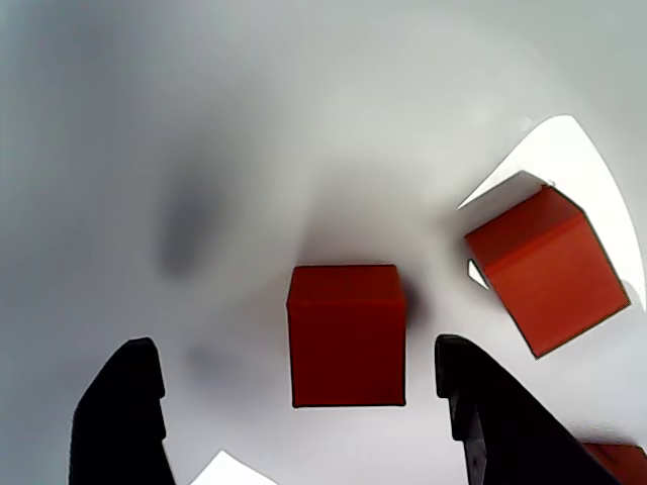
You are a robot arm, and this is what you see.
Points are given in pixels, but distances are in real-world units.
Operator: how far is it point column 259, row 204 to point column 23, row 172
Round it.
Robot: Around 6 centimeters
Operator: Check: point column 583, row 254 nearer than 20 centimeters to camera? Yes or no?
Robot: Yes
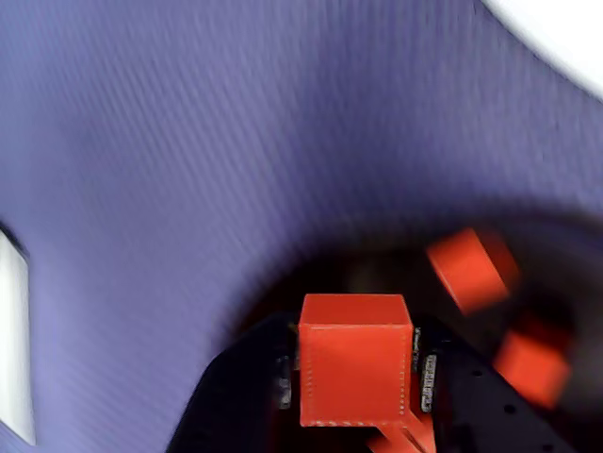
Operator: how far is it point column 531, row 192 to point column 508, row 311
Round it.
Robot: Around 5 centimeters
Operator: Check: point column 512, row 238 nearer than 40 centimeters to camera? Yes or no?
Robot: Yes
